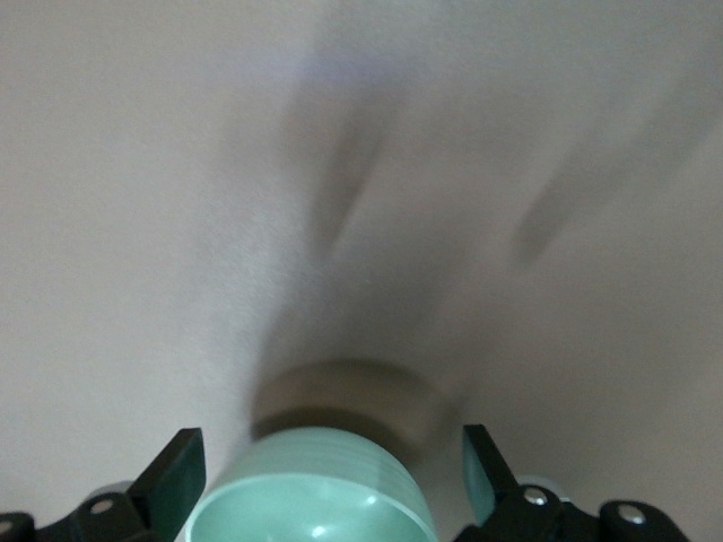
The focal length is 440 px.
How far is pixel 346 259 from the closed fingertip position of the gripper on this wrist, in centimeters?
7.8

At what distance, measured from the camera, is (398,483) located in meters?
0.210

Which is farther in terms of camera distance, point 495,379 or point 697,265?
point 495,379

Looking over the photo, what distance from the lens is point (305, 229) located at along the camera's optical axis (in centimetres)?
20.1

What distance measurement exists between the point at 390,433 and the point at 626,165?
183 millimetres

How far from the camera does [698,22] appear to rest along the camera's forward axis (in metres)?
0.154

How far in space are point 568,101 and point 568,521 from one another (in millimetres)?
145

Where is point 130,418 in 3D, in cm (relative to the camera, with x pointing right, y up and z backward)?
(-14.2, -8.8, -26.3)

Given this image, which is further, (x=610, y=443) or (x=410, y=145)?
(x=610, y=443)

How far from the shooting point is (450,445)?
0.846ft

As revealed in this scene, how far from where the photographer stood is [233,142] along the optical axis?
184 millimetres

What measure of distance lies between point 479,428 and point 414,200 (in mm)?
97

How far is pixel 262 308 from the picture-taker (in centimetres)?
22.2

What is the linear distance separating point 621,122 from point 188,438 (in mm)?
196

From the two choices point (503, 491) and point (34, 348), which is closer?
point (503, 491)

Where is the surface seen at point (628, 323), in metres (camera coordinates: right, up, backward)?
(0.130, -0.025, -0.213)

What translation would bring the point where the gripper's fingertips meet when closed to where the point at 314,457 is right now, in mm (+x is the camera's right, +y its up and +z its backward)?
(-13, -28, -43)

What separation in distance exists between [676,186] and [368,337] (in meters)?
0.152

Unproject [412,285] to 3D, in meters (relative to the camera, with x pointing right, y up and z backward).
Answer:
(0.023, -0.006, -0.210)

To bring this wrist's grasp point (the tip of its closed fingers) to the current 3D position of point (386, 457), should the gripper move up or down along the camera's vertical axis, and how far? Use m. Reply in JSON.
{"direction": "down", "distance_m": 0.037}

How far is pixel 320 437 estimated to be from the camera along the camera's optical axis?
0.223 metres

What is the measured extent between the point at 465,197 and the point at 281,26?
0.099 m

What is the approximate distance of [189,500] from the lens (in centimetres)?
13.5

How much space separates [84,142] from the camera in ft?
0.618

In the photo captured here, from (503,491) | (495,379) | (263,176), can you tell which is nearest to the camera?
(503,491)

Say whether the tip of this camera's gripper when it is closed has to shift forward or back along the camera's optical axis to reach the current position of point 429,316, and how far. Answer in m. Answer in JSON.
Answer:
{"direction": "forward", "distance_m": 0.054}

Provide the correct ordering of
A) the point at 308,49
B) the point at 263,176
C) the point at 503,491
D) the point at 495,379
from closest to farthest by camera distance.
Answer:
the point at 503,491
the point at 308,49
the point at 263,176
the point at 495,379
